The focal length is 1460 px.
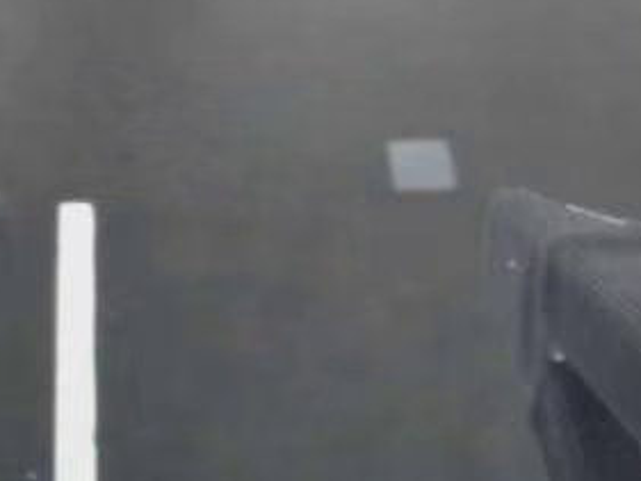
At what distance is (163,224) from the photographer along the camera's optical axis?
429 mm

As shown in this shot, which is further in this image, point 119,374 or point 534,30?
point 534,30

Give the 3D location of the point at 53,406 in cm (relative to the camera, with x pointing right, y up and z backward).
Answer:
(-7.2, -4.5, -39.2)

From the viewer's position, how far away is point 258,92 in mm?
460

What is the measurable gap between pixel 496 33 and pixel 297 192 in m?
0.096

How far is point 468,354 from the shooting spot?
1.358 feet

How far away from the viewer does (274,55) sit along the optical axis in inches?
18.47

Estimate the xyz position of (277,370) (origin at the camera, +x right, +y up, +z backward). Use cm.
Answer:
(-1.2, -3.6, -40.5)

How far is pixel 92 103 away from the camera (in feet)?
1.481

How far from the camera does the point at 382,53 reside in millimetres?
474

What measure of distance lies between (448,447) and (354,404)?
0.028 m

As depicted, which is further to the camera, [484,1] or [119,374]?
[484,1]

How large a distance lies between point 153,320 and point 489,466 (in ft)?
0.329

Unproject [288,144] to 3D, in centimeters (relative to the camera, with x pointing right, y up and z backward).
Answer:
(-1.0, 3.0, -45.0)

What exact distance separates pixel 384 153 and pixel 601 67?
0.083 m

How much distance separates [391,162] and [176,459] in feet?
0.389

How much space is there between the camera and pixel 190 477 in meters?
0.384

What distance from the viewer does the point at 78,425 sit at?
1.278ft

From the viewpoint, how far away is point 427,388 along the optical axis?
407 millimetres

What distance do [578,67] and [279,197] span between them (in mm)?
114
